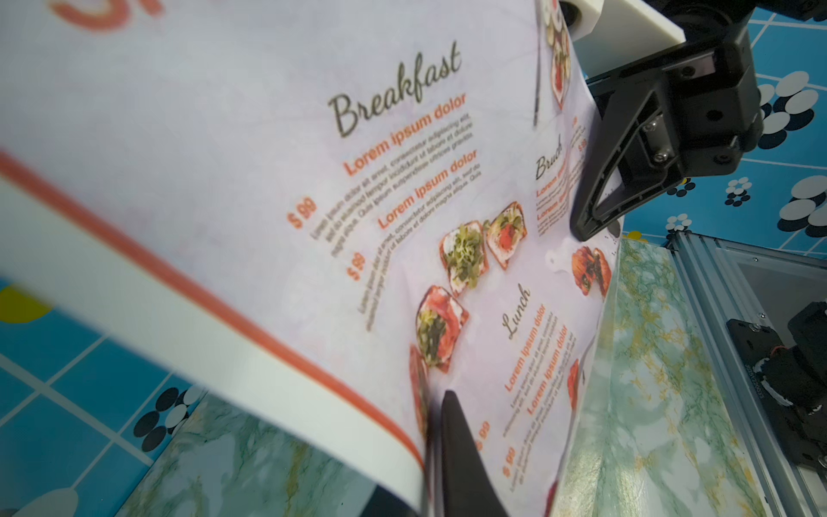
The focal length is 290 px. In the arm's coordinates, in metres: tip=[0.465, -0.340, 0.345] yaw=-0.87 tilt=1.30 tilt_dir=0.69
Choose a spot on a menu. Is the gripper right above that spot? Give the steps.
Menu: at (325, 160)
Going straight down, the gripper lands at: (427, 406)
Error right in the picture ≈ -0.024 m
Error up in the picture ≈ 0.024 m
Picture right, in the arm's axes = (cos(yaw), sin(yaw)) = (cos(-0.87), sin(-0.87)) = (0.645, -0.764)
Picture up, in the arm's axes = (-sin(yaw), cos(yaw)) = (0.764, 0.645)
Move = error right · picture right + error up · picture up = -0.024 · (0.645, -0.764) + 0.024 · (0.764, 0.645) = (0.003, 0.034) m
Target = tip + move = (0.465, -0.340) + (0.003, 0.034) = (0.468, -0.306) m
Distance to move = √(0.003² + 0.034²) = 0.034 m
Lined up (within 0.02 m)? 0.034 ≥ 0.02, so no
